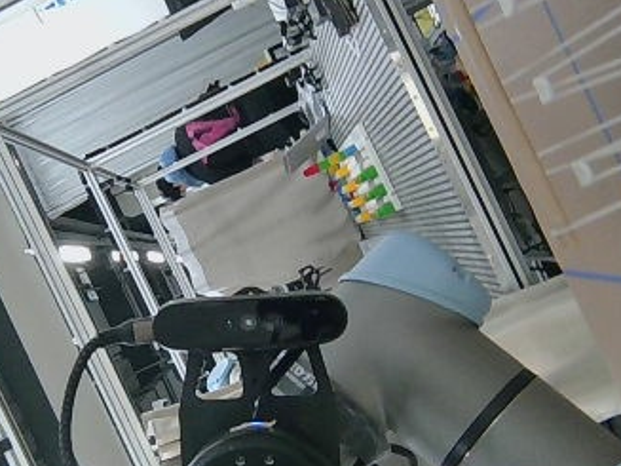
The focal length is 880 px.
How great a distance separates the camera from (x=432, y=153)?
6.985ft

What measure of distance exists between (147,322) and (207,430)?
0.06 meters

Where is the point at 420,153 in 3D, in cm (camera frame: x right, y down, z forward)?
(27.1, -19.8, 223.4)

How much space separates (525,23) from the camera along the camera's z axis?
1.11 m

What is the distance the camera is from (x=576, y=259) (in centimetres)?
131.4

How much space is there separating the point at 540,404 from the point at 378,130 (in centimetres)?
218.3

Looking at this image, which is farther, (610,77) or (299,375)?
(610,77)

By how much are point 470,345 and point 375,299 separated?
0.187 feet

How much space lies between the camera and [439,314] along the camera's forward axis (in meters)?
0.50

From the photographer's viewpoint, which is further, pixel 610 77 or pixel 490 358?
pixel 610 77

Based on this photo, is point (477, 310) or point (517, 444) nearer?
point (517, 444)

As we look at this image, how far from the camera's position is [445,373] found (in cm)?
48.1

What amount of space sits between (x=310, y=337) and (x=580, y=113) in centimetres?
78.0

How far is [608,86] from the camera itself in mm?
974

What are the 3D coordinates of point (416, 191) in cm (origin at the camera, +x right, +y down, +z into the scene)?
(29.3, -11.5, 249.7)

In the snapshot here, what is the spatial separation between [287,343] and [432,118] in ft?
5.44

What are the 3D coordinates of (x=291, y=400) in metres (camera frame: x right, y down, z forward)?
(-0.009, 0.076, 0.396)

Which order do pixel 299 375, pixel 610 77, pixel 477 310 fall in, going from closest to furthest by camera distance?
pixel 299 375 → pixel 477 310 → pixel 610 77

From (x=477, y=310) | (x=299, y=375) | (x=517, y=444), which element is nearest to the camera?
(x=299, y=375)

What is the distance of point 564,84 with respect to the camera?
107.7cm

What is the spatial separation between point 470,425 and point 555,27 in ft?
2.23

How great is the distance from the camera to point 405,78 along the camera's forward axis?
6.672ft

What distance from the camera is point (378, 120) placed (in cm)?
256.6
